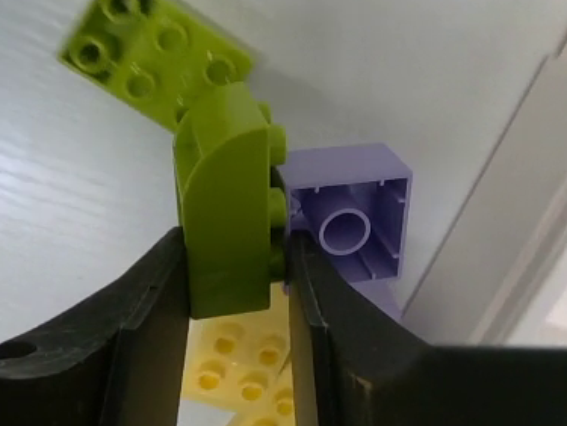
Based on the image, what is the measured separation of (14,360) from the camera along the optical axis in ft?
0.23

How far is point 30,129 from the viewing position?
0.18m

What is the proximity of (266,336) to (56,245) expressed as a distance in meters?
0.08

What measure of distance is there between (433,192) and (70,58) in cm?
12.8

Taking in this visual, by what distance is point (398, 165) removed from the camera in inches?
6.07

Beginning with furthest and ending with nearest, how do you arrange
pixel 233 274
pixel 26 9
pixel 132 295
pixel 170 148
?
1. pixel 170 148
2. pixel 26 9
3. pixel 233 274
4. pixel 132 295

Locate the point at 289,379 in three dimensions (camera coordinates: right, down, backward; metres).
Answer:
(0.002, 0.062, -0.226)

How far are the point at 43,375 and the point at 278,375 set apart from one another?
6.54 inches

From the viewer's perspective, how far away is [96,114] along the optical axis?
18.5 centimetres

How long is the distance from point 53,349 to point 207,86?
0.11 metres

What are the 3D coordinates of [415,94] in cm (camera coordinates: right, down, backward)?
(4.3, -3.9, -19.4)

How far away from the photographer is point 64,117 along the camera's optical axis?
0.18m

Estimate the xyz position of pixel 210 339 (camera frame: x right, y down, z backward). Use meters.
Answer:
(-0.025, 0.042, -0.203)

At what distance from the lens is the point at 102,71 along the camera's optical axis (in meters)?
0.16

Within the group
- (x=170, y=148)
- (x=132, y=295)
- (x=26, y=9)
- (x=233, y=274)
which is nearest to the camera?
(x=132, y=295)

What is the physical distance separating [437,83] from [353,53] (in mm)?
31

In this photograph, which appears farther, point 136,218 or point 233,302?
point 136,218

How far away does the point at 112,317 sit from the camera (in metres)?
0.09

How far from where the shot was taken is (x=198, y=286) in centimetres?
13.9

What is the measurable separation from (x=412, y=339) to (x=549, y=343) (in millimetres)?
181

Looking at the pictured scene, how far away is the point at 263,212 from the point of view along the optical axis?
13.1 centimetres

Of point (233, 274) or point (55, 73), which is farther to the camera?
point (55, 73)
